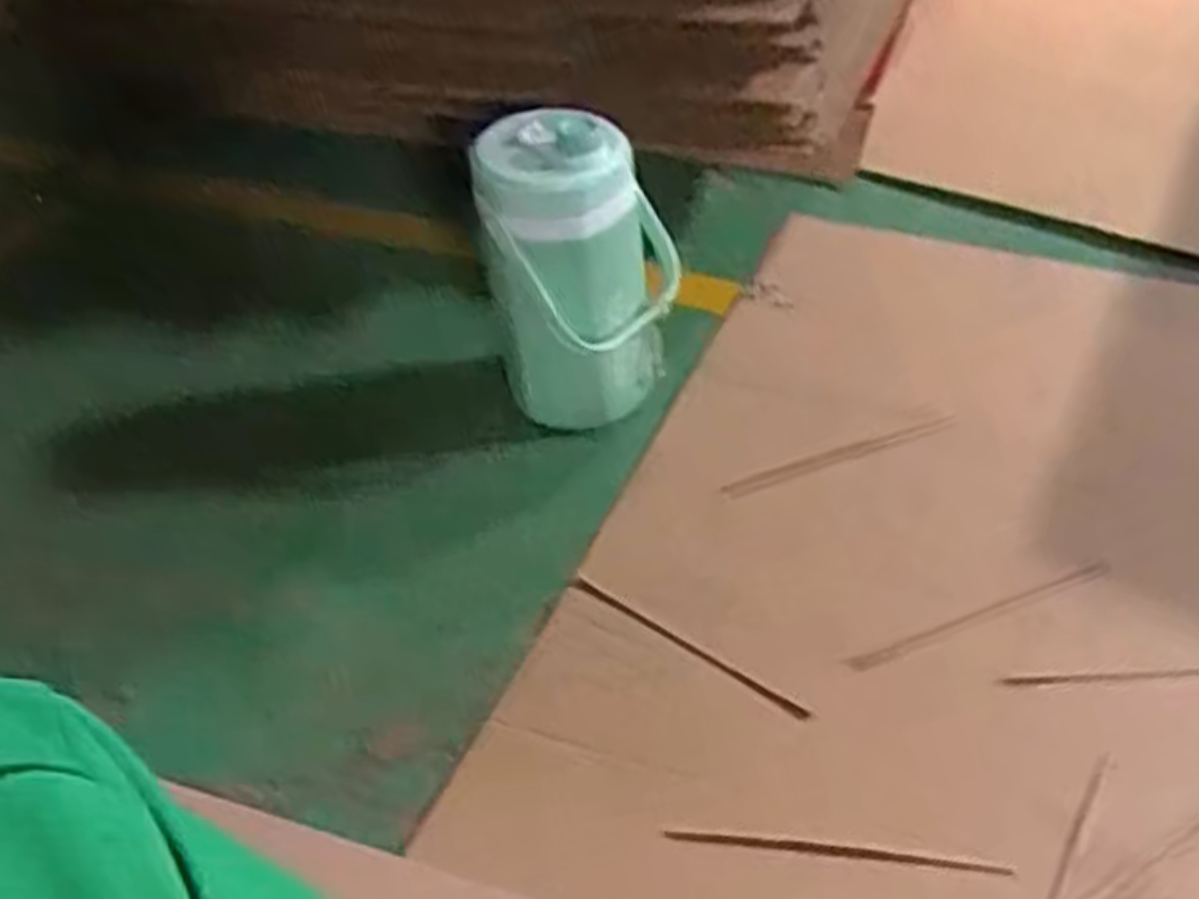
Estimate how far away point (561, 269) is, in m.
1.010
